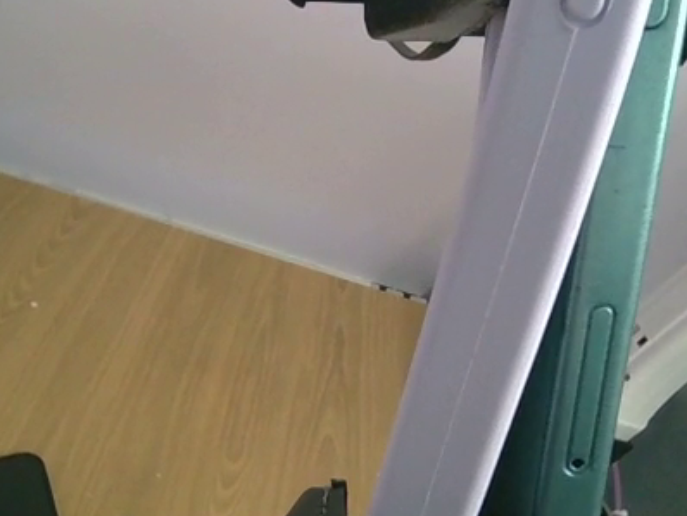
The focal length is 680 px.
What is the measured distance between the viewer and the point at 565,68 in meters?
0.061

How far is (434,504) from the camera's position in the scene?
2.75 inches

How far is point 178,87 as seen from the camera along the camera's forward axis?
693 mm

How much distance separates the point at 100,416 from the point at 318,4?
407mm

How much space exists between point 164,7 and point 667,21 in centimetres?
65.0

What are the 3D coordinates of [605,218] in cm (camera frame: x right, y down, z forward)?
(2.7, -0.4, 6.9)

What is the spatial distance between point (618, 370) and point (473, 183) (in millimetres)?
26

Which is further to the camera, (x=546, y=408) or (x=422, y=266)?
(x=422, y=266)

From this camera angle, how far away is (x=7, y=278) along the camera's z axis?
0.597 metres

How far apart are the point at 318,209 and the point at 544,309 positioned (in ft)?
2.321

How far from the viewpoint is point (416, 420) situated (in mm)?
70

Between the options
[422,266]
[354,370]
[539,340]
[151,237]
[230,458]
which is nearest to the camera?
[539,340]

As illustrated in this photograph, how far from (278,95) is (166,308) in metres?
0.239

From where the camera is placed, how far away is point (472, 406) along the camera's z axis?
2.65 inches

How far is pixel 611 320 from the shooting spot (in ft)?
0.229

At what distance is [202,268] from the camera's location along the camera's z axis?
0.687 metres

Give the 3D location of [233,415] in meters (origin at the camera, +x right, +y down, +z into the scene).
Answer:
(-0.090, 0.130, 0.561)

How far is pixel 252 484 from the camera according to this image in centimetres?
51.7

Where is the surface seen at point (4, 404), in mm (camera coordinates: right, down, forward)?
(-247, 108, 503)

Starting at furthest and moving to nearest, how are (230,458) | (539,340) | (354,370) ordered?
(354,370) > (230,458) > (539,340)

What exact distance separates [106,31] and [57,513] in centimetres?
44.3

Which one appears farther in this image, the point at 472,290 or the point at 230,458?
the point at 230,458

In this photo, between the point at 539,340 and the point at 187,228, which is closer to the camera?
the point at 539,340
